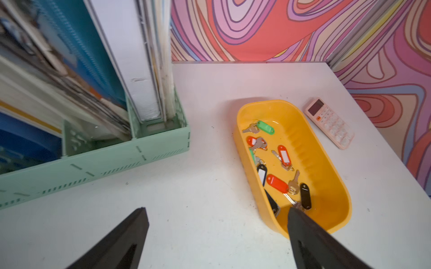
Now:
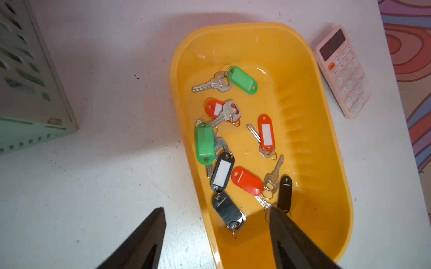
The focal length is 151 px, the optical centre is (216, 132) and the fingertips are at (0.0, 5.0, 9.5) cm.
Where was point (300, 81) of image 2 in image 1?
[297, 124]
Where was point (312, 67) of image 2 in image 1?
[302, 118]
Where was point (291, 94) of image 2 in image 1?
[294, 133]
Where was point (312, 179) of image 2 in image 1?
[320, 182]
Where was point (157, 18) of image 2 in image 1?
[220, 102]
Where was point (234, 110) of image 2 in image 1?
[263, 142]
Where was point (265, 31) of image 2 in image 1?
[273, 103]
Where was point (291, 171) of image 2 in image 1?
[306, 180]
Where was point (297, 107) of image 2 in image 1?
[299, 139]
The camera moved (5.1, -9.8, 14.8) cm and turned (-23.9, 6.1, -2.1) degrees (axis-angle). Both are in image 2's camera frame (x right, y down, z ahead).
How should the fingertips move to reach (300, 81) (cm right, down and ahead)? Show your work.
In image 1: (297, 124)
Lens distortion: small, but non-square pixels can throw off triangulation
Estimated depth ≈ 19.7 cm
Right of the camera ≈ 11.0 cm
Down from the camera ≈ -6.3 cm
From the fingertips = (right, down, depth) - fingertips = (11.0, -6.3, 19.7) - (0.0, 5.0, 9.5) = (11.0, -11.3, 10.2) cm
Would closing now pinch that exact spot? no
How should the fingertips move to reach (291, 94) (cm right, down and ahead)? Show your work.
In image 1: (294, 133)
Lens distortion: small, but non-square pixels can throw off triangulation
Estimated depth ≈ 21.2 cm
Right of the camera ≈ 10.5 cm
Down from the camera ≈ -5.0 cm
From the fingertips = (right, down, depth) - fingertips = (10.5, -5.0, 21.2) - (0.0, 5.0, 9.5) = (10.5, -10.0, 11.7) cm
Would closing now pinch that exact spot? no
